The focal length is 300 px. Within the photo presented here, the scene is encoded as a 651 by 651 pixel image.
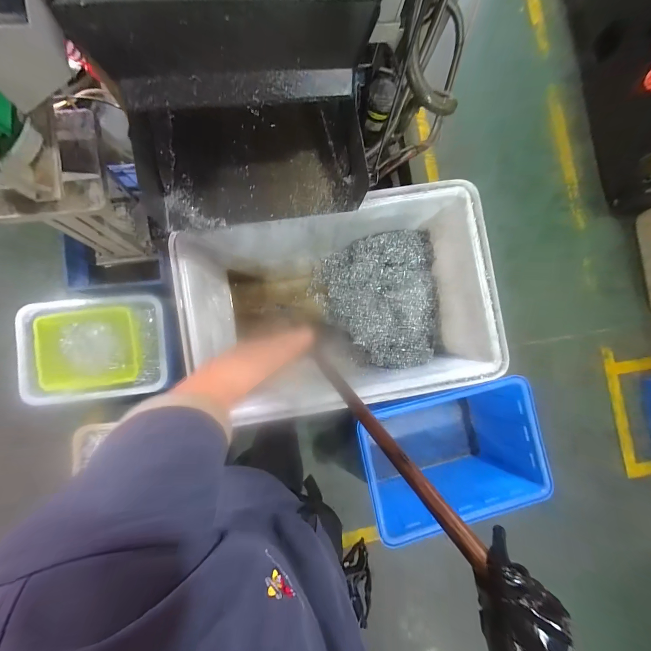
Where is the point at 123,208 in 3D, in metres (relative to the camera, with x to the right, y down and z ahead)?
(-0.807, -0.469, 1.188)

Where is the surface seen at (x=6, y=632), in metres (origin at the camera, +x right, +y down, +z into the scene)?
(-0.124, 0.119, 0.114)

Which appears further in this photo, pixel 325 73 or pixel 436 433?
pixel 436 433

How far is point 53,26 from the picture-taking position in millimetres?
523

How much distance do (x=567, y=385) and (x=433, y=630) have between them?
138.4 centimetres

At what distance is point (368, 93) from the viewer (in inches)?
37.58

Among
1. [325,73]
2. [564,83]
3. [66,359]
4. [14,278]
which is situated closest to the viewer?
[325,73]

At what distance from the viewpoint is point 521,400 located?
1.126 meters

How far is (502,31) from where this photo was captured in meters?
1.789

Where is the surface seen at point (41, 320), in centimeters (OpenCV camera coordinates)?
(-99.5, -1.8, 103.6)

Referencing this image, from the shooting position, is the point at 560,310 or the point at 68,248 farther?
the point at 560,310

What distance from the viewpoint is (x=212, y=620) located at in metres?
0.159

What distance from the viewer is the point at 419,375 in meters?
1.089

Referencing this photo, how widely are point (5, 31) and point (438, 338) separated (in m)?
1.394

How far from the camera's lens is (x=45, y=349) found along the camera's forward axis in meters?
1.028

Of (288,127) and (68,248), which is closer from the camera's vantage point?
(288,127)

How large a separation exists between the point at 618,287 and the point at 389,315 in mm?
1291

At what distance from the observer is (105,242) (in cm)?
108.3

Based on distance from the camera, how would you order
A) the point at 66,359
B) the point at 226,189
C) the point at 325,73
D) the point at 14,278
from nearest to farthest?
the point at 325,73, the point at 226,189, the point at 66,359, the point at 14,278

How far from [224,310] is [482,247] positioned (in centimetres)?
100.1

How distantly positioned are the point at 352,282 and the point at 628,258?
1.436 metres

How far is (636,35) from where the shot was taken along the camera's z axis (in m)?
1.285

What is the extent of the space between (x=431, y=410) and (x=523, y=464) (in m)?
0.395
